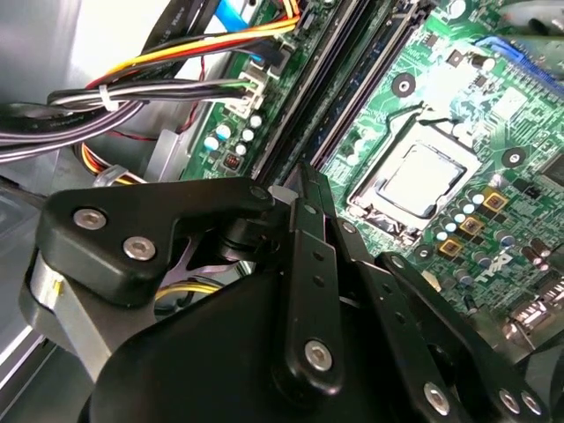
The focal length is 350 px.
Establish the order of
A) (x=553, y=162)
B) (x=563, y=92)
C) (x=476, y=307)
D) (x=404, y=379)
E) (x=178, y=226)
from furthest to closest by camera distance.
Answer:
(x=476, y=307) > (x=553, y=162) > (x=563, y=92) > (x=178, y=226) > (x=404, y=379)

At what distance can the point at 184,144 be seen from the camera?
0.21 meters

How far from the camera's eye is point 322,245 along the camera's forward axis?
100 millimetres

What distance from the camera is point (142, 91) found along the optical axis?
133 millimetres

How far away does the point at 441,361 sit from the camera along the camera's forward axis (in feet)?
0.31

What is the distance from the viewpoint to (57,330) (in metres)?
0.08

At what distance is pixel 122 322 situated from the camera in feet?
0.22

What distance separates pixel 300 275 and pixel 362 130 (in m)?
0.13

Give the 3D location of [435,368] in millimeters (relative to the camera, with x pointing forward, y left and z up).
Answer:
(73, -33, -34)

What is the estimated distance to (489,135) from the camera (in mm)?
184

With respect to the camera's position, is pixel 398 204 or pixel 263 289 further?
pixel 398 204

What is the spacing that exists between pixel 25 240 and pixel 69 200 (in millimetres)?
102

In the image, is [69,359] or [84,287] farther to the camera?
[69,359]

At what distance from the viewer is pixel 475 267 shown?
22.6 centimetres

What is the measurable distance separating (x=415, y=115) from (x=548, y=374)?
152mm

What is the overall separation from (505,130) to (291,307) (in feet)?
0.57

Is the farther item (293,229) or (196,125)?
(196,125)

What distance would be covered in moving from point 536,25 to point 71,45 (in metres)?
0.22

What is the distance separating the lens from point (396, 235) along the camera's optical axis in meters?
0.21

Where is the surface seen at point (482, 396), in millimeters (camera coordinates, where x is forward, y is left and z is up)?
(78, -45, -42)

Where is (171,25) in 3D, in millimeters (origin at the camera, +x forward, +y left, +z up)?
(123, 39, 65)

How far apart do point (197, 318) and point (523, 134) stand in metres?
0.20

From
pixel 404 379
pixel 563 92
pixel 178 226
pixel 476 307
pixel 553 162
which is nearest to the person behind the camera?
pixel 404 379
